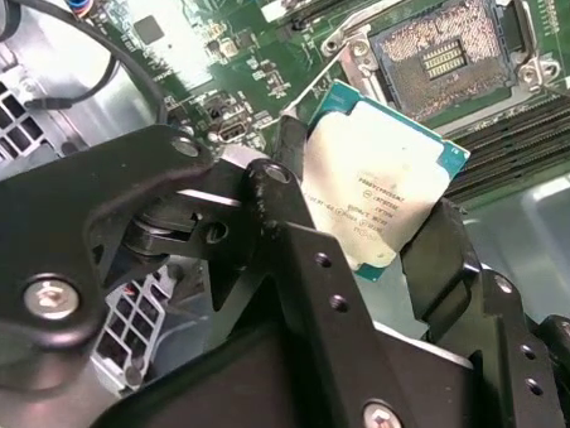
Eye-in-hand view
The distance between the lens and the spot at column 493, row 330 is 9 cm.
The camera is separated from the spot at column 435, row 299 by 13 cm.
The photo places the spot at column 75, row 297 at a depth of 7 cm.
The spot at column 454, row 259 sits 13 cm from the camera.
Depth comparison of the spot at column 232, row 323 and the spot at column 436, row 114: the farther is the spot at column 436, row 114.
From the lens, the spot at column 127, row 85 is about 27 cm away.
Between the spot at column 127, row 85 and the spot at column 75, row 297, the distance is 23 cm.
